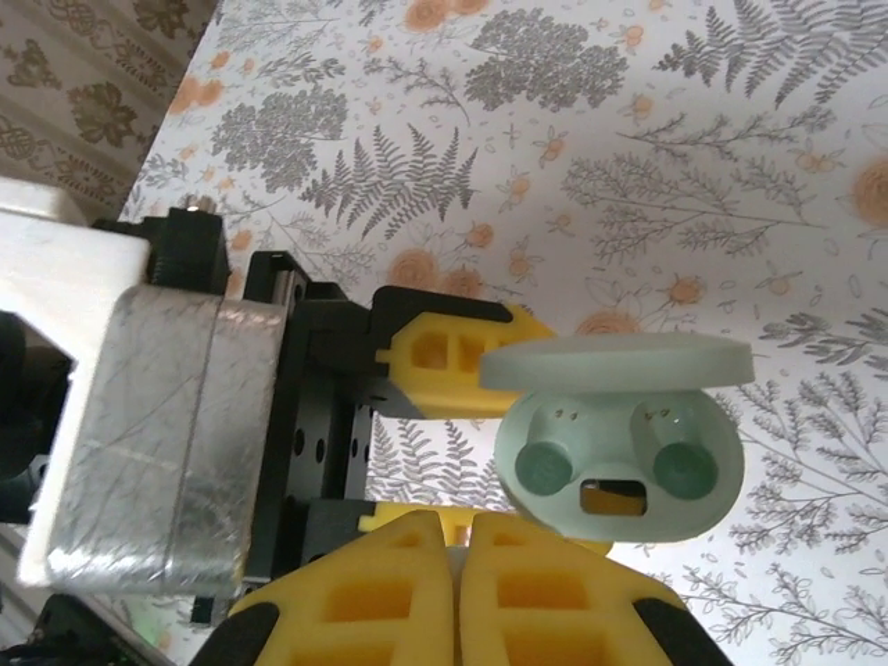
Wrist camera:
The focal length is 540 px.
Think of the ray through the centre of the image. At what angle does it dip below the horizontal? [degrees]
62°
